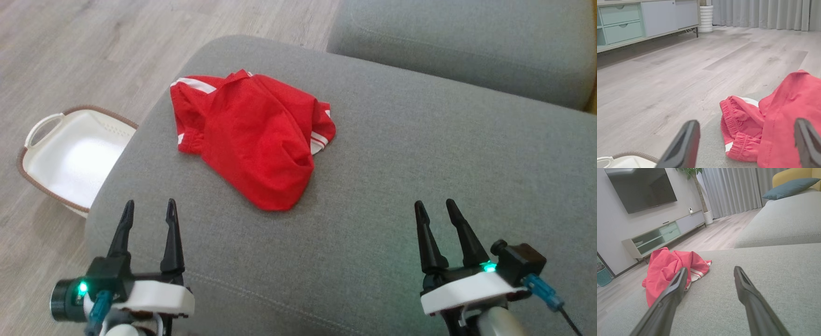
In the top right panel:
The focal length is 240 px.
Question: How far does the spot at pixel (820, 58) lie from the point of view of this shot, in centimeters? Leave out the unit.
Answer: 211.6

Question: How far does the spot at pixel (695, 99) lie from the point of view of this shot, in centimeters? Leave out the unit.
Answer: 143.3

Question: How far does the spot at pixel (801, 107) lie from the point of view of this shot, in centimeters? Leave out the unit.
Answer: 28.6

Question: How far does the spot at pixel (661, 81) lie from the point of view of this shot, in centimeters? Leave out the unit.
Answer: 176.5

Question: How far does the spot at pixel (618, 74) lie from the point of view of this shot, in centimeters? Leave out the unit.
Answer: 196.5

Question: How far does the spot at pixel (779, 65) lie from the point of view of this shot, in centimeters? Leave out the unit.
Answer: 199.3

